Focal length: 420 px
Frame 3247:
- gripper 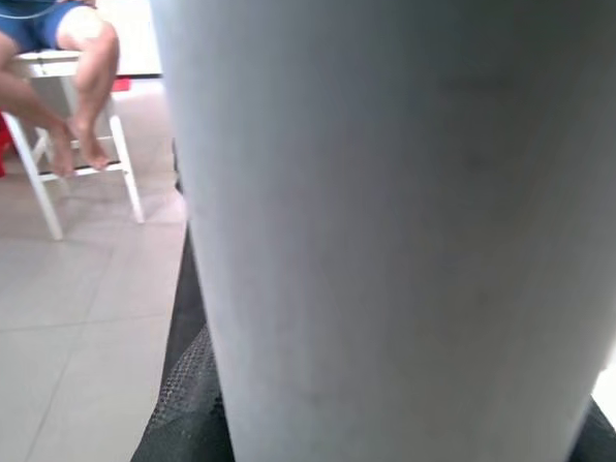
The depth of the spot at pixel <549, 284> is 0.048 m.
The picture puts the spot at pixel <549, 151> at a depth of 0.041 m.
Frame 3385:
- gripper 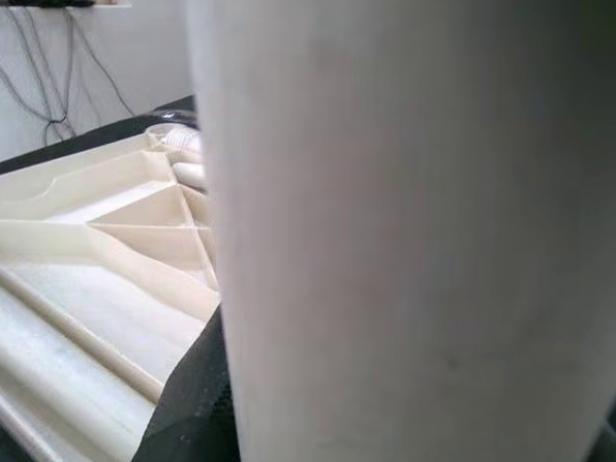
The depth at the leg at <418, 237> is 0.050 m.
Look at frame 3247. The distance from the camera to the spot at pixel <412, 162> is 0.042 m.
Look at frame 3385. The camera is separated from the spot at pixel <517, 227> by 0.049 m.
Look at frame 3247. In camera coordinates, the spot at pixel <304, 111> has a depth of 0.043 m.
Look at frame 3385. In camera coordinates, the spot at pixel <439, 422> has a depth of 0.060 m.
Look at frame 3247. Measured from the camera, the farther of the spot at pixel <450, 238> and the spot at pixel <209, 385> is the spot at pixel <209, 385>.
